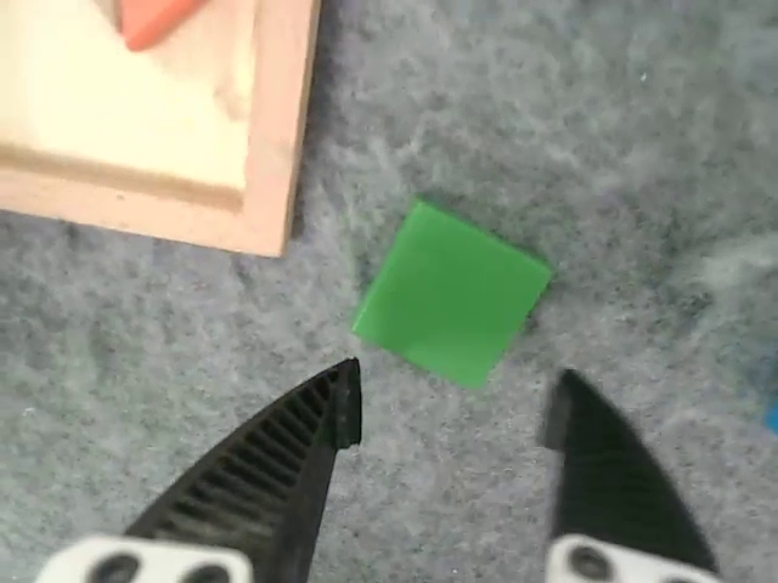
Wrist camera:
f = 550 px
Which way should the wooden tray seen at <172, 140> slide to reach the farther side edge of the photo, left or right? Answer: right
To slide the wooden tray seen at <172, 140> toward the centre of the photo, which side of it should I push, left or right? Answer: left
